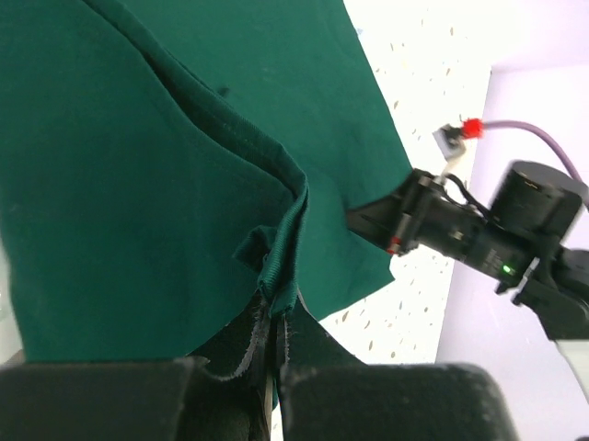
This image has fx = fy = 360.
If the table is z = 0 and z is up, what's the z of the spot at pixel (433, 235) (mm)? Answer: 135 mm
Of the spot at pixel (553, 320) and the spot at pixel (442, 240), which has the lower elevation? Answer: the spot at pixel (442, 240)
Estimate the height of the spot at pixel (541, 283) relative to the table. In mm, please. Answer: 240 mm
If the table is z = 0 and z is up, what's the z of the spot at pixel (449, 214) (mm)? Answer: 146 mm
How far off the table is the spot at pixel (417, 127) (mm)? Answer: 0 mm
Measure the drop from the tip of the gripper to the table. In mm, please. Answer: 190 mm
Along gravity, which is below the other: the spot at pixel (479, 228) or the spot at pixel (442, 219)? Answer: the spot at pixel (442, 219)
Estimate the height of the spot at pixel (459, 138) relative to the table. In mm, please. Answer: 140 mm
